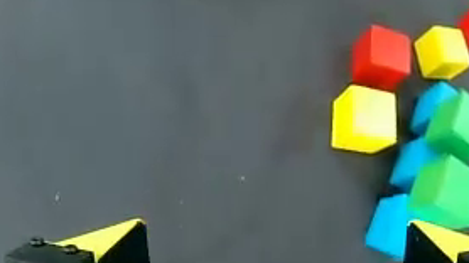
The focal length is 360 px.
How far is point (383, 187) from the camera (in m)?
0.219
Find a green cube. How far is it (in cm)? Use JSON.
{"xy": [449, 187], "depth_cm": 16.4}
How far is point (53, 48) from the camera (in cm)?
19.0
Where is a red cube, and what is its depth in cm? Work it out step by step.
Pixel: (382, 53)
Opposite edges: (353, 58), (410, 58)
Size in the image = 410 - 353 = 57 px
Actual size ~ 3.8 cm
Distance from the camera = focal length * actual size / size in the image = 360 * 3.8 / 57 = 24.0 cm
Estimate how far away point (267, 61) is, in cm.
22.9
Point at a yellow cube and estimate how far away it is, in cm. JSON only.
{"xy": [441, 49], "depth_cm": 24.1}
